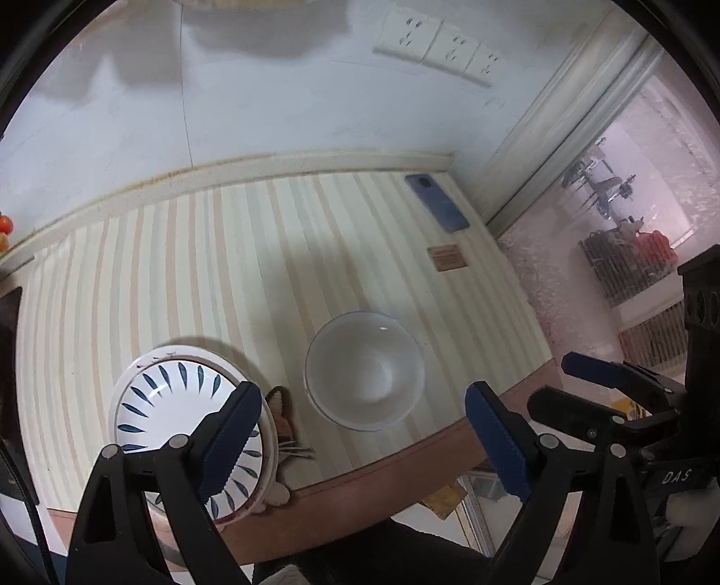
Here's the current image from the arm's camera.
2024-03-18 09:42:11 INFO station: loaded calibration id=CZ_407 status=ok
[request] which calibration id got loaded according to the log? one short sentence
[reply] the calibration id loaded was CZ_407.
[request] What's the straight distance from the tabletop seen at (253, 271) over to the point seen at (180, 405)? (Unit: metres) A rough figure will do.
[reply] 0.20
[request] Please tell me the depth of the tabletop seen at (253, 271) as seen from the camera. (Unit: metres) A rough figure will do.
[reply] 0.35
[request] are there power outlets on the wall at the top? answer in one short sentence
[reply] yes, there are white outlets on the wall.
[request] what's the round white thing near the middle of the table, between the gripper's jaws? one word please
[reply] bowl
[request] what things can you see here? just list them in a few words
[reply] plate, bowl, striped table, phone-like object, wall outlets, black gripper
